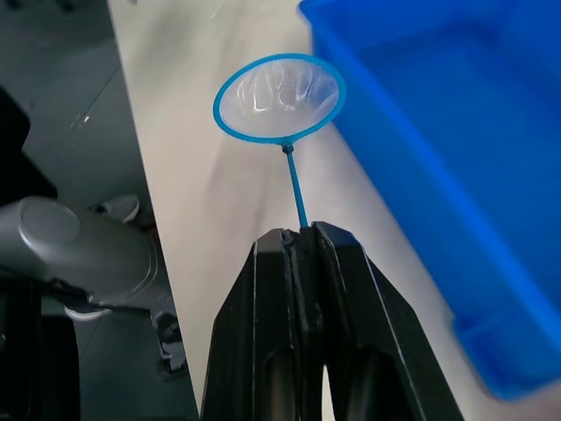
Which one is less deep in the scene, the spot at (154, 277) or the spot at (429, 153)?
A. the spot at (154, 277)
B. the spot at (429, 153)
B.
Check whether the spot at (56, 224) lies at a greater depth than the spot at (208, 174).
A. No
B. Yes
B.
I need to know which of the spot at (377, 219) and the spot at (147, 152) is farther from the camera.
A. the spot at (147, 152)
B. the spot at (377, 219)
A.
distance from camera to the spot at (159, 138)?
A. 123 centimeters
B. 16 centimeters
C. 62 centimeters
D. 32 centimeters
D.
What's the straight distance from the spot at (56, 224) over to the spot at (377, 219)?
A. 48 centimeters
B. 20 centimeters
C. 31 centimeters
C.
If I drew a straight line from the spot at (147, 152) to the spot at (208, 174), how long would it be?
A. 7 centimeters
B. 4 centimeters
A.
